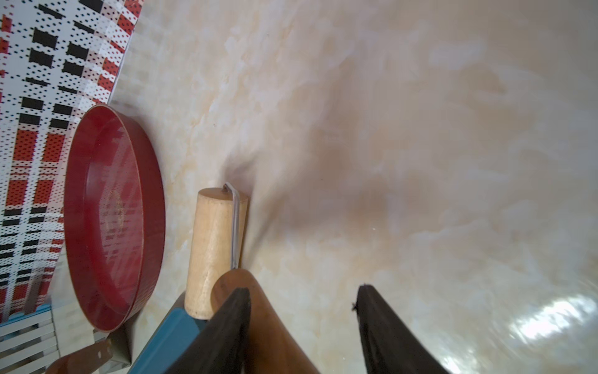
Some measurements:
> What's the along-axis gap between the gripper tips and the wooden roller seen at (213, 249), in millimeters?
62 millimeters
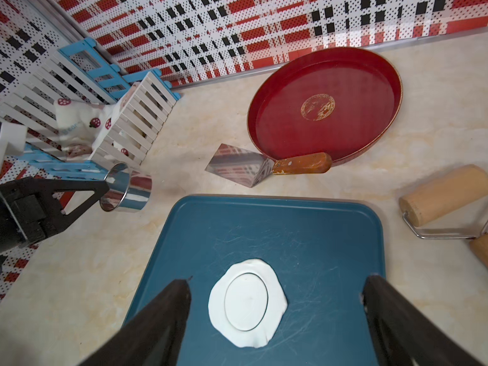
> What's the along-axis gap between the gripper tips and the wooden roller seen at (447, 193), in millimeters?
155 millimeters
